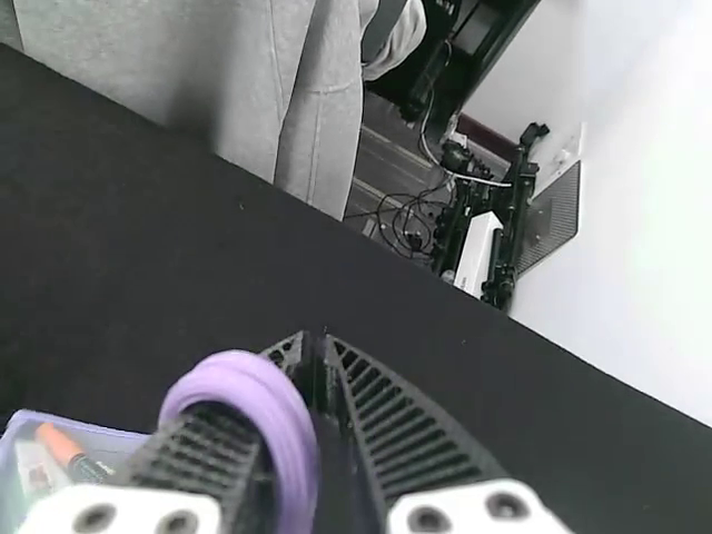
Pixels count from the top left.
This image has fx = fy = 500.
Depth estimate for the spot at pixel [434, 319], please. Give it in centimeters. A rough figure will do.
45cm

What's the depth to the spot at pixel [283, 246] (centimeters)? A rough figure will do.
44cm

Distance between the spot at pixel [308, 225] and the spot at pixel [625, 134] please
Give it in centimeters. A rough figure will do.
100cm

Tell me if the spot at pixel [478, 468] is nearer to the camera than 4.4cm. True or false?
false

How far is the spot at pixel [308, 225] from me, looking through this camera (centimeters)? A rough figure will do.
46cm

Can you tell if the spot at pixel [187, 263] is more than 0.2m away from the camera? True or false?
true

